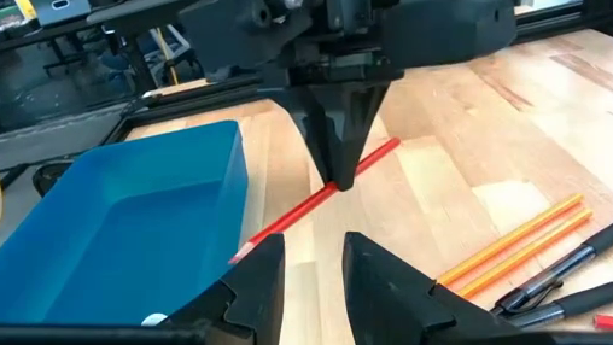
Which one's further back, the point at [581, 56] or the point at [314, 76]? -> As for the point at [581, 56] and the point at [314, 76], the farther away is the point at [581, 56].
How far does the point at [595, 267] lie from the point of view of this shot? -> The range from the camera to the point at [595, 267] is 261 mm.
Please compare the point at [603, 321] and the point at [398, 284] and say which is nearer to the camera. -> Depth-wise, of the point at [603, 321] and the point at [398, 284], the nearer is the point at [398, 284].
Which one's nearer, the point at [270, 262] or the point at [473, 294]? -> The nearer to the camera, of the point at [270, 262] and the point at [473, 294], is the point at [270, 262].
Find the real distance, not the image one, between the point at [581, 56] and the point at [473, 294]. -> Measured point to point, the point at [581, 56] and the point at [473, 294] are 421 mm apart.
